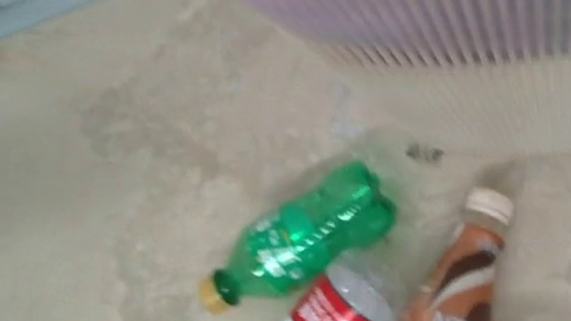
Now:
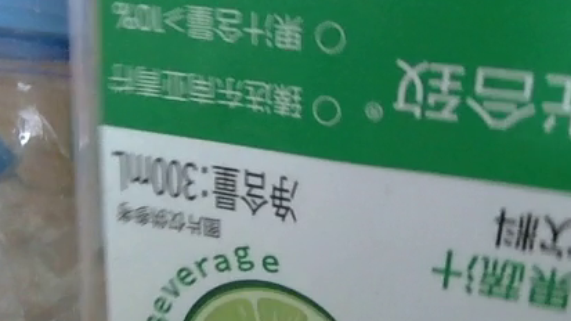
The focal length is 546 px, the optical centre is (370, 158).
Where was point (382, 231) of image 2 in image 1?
out of view
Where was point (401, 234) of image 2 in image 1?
out of view
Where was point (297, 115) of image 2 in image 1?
out of view
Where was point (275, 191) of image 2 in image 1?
out of view
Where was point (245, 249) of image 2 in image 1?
out of view
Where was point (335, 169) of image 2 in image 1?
out of view
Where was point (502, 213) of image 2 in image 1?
out of view
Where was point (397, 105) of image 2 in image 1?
out of view
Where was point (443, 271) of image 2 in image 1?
out of view
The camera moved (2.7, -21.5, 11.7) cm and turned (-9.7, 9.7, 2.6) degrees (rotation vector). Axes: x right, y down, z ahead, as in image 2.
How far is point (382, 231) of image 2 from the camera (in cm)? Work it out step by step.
In image 1: out of view, so can't triangulate
Depth by eye ≈ 6.2 cm
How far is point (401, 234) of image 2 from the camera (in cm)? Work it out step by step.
In image 1: out of view, so can't triangulate
Depth by eye ≈ 6.2 cm
